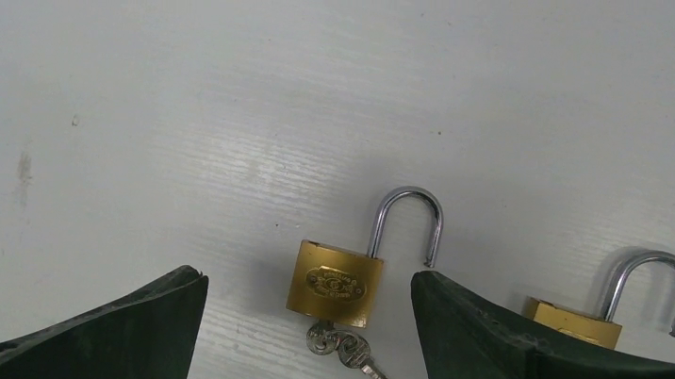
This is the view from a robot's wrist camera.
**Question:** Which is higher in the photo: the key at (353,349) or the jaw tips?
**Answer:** The jaw tips.

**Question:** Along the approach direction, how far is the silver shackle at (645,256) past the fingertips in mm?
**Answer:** 17 millimeters.

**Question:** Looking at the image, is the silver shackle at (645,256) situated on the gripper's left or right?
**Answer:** Right.

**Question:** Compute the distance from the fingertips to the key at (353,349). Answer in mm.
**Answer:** 58 millimeters.

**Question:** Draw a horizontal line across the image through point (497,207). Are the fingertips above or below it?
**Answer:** Below.

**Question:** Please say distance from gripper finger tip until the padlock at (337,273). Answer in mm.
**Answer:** 29 millimeters.

